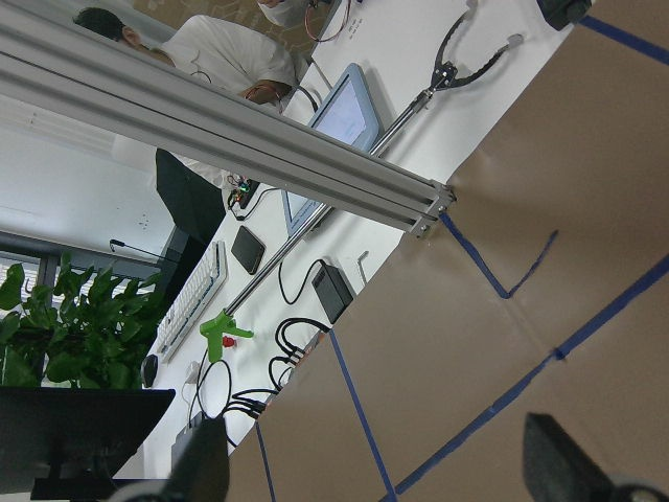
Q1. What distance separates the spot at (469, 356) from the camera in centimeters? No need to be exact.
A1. 50 cm

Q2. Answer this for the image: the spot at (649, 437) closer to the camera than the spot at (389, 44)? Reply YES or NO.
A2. YES

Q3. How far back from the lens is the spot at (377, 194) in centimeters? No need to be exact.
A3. 52 cm

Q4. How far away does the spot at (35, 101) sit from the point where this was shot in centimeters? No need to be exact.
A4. 36 cm

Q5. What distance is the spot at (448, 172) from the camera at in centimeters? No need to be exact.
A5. 69 cm

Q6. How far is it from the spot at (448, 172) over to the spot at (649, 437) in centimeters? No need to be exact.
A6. 42 cm

